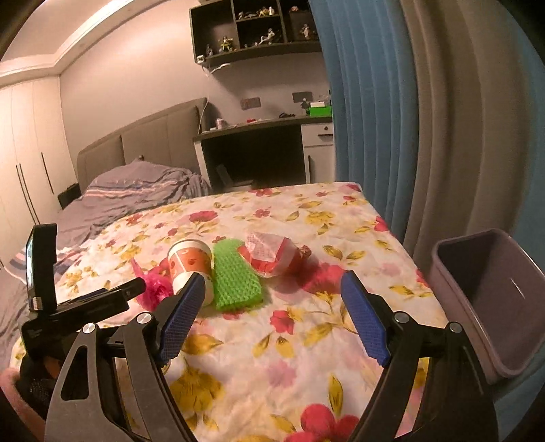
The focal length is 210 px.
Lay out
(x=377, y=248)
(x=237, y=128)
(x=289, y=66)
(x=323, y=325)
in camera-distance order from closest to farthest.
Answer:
(x=323, y=325) → (x=377, y=248) → (x=237, y=128) → (x=289, y=66)

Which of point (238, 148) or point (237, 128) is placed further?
point (238, 148)

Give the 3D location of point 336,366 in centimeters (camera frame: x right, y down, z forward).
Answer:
(6.5, 14.4, 16.9)

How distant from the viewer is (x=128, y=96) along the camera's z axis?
4.923 ft

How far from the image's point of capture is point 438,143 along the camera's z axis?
302mm

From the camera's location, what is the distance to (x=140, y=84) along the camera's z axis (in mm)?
1456

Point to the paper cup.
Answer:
(190, 269)

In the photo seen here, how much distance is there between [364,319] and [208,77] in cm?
205.4

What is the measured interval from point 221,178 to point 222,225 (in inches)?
48.68

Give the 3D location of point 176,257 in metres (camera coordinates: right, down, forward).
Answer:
(-0.131, 0.048, 0.268)

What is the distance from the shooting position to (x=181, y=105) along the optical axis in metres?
1.558

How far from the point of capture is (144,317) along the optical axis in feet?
0.227

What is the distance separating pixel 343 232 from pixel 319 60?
5.939 feet

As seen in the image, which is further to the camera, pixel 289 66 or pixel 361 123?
pixel 289 66

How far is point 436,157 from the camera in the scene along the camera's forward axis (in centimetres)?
31.9

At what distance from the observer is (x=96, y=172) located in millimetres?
1649

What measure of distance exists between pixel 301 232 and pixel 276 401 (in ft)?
0.961

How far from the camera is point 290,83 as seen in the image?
5.089 ft
